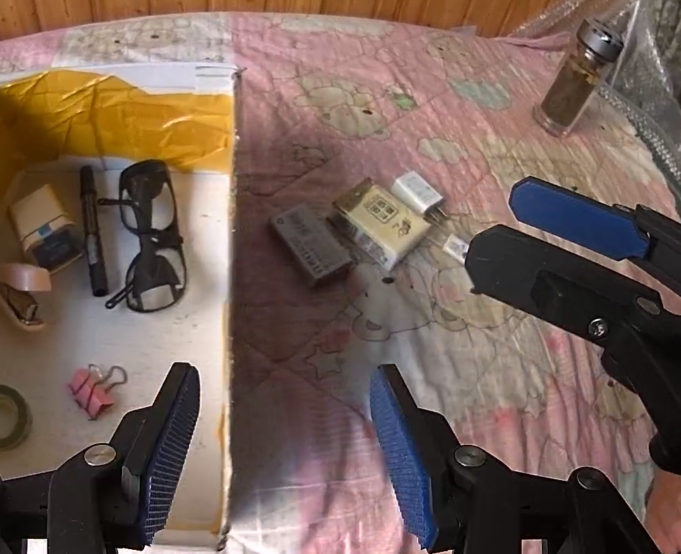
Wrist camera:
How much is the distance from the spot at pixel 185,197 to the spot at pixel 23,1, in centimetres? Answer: 46 centimetres
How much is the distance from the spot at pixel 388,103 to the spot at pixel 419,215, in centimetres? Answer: 18 centimetres
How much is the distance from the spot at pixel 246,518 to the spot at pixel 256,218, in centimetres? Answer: 24 centimetres
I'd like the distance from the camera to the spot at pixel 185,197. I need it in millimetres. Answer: 345 millimetres
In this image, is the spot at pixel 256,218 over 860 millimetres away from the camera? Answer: nope
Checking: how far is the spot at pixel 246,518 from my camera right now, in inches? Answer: 9 inches
